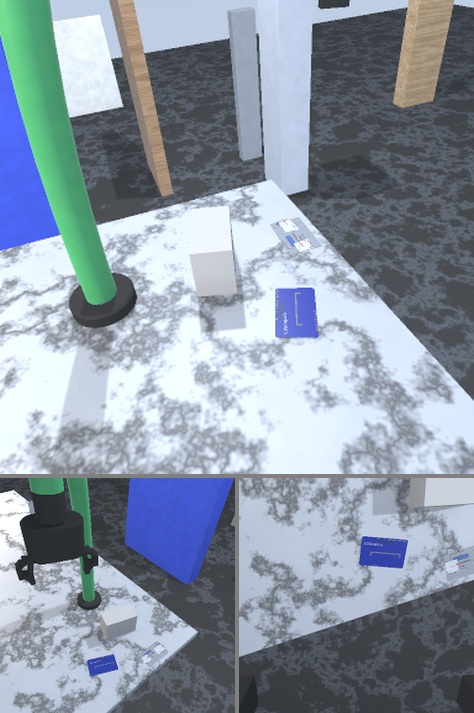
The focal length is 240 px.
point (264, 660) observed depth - 1304 mm
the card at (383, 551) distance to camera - 460 mm
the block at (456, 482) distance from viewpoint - 359 mm
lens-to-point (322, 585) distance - 472 mm
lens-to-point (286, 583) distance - 464 mm
